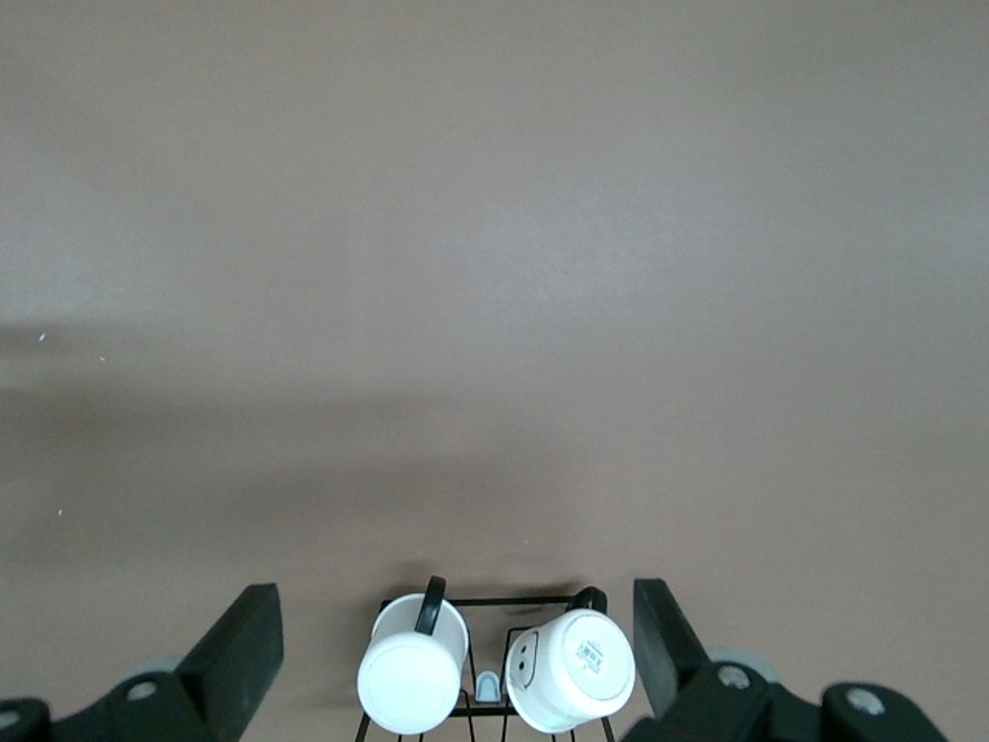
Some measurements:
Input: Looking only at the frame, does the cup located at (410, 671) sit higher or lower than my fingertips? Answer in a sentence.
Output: In the frame, the cup located at (410, 671) appears lower than the fingertips.
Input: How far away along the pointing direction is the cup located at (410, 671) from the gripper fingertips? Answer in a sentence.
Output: Projected onto the approach axis, the distance from the fingertips to the cup located at (410, 671) comes to 12.2 inches.
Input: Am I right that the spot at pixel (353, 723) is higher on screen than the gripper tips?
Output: No.
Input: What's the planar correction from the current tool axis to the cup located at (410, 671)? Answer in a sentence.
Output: To center the cup located at (410, 671) on the tool axis, the gripper moves 2.4 inches to the left and 9.0 inches down.
